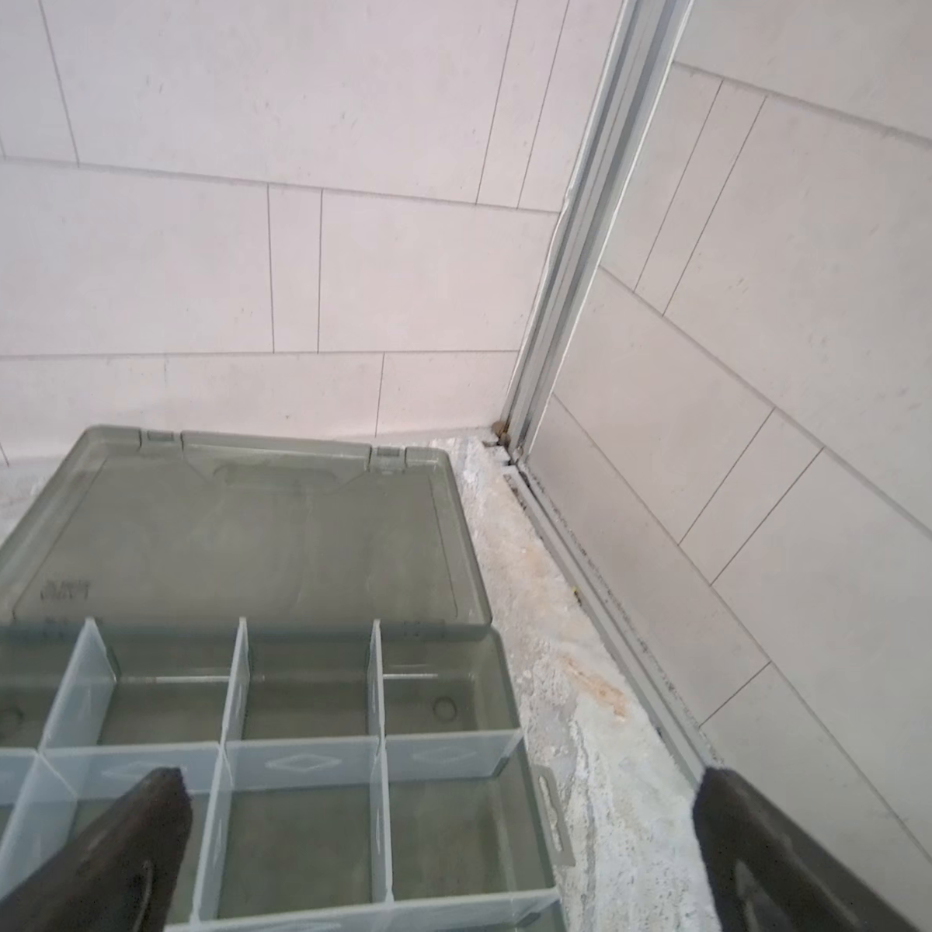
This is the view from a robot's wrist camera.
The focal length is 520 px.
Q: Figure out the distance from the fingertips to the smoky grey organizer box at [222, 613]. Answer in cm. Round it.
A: 29 cm
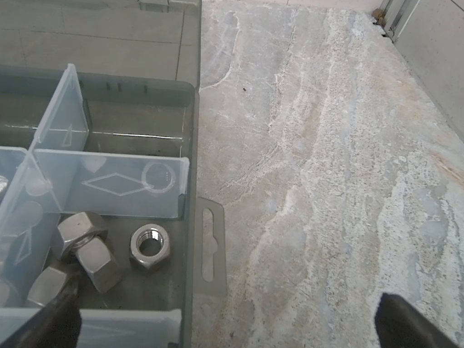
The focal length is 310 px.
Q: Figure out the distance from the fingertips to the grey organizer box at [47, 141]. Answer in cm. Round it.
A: 12 cm
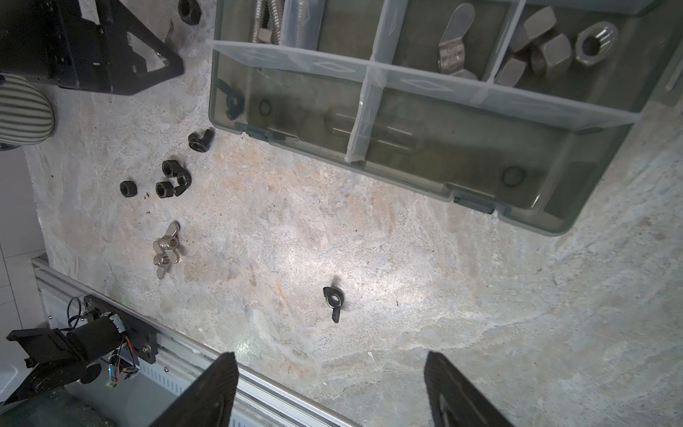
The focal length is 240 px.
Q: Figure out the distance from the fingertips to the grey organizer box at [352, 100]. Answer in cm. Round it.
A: 21 cm
